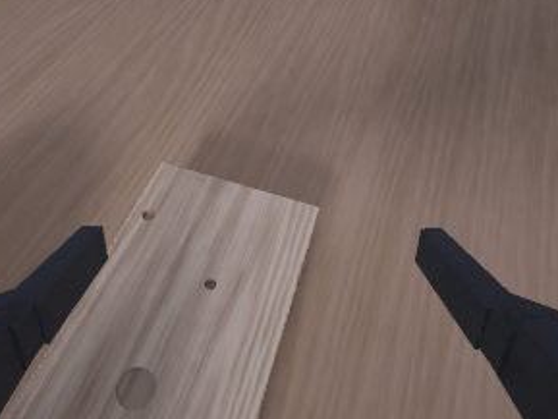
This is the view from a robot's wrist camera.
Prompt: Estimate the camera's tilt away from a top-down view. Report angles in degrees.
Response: 31

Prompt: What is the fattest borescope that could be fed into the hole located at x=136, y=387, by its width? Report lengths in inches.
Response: 0.6

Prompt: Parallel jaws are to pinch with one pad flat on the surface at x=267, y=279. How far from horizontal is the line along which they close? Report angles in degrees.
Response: 90

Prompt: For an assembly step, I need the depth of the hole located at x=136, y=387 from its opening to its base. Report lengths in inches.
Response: 0.2

